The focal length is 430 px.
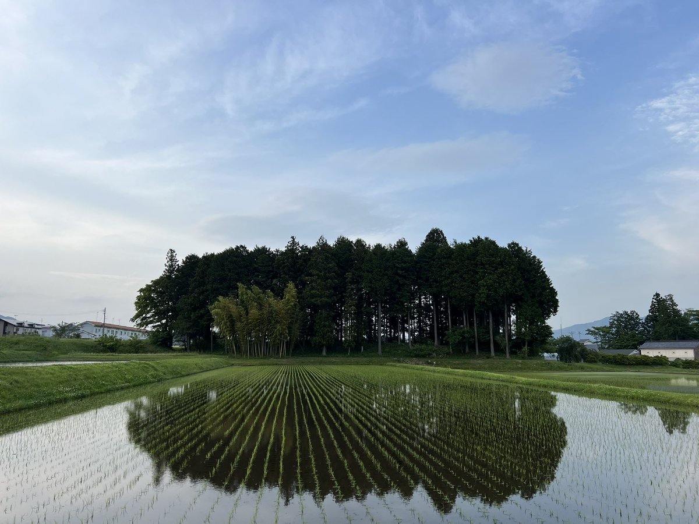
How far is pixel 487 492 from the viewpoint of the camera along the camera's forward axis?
630 cm

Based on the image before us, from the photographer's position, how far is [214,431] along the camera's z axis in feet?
34.0

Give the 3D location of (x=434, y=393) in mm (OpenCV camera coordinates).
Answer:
(3756, 5782, 18844)

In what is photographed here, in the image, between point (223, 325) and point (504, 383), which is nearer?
point (504, 383)

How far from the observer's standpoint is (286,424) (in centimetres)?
1134

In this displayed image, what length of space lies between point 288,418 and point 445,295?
139 ft

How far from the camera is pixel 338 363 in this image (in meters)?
43.2

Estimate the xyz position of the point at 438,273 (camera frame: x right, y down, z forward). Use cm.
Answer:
(1085, 145, 5194)

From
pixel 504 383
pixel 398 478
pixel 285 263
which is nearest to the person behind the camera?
pixel 398 478

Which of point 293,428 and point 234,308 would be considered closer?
point 293,428

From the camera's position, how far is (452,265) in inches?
2010

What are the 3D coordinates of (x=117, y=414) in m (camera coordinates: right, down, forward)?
(-6.78, 4.46, 12.54)

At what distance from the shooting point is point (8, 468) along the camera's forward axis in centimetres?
721

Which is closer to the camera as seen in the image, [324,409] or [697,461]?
[697,461]

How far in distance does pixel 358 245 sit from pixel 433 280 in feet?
42.2

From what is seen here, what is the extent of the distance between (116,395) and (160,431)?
26.0ft

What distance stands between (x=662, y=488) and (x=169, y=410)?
12.5m

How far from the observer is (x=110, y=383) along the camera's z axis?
60.8ft

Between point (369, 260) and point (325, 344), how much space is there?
11.7 meters

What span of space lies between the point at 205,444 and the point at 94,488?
2.74 meters

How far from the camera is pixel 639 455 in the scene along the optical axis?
27.9ft

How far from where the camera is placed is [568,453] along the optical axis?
8727 mm

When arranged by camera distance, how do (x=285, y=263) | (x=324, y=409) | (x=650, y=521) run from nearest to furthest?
(x=650, y=521)
(x=324, y=409)
(x=285, y=263)
